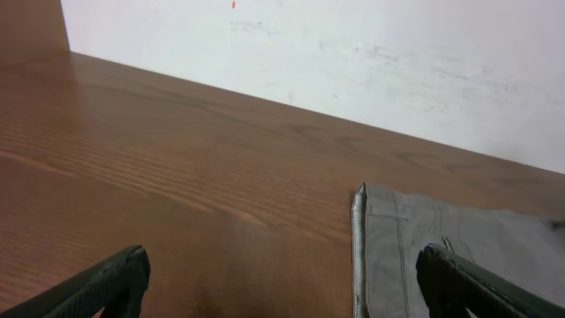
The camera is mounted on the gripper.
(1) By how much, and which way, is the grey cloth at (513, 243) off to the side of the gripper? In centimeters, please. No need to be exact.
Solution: right: 30 centimetres
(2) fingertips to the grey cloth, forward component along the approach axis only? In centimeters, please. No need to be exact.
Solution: 21 centimetres
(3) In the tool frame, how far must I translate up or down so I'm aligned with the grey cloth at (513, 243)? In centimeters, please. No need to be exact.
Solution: down: 19 centimetres
